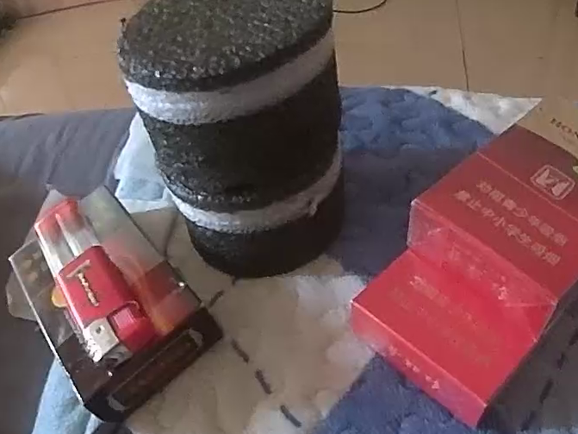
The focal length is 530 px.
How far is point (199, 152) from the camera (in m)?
0.154
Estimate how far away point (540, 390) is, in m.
0.180
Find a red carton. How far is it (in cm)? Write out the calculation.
Location: (512, 227)
Edge pixels: (425, 192), (567, 294)
Span in the image = sqrt((567 - 425)^2 + (294 - 192)^2) = 175 px
True span ≈ 5.5 cm
Depth = focal length * true span / span in the image = 530 * 5.5 / 175 = 16.7 cm
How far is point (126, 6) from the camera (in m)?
1.335
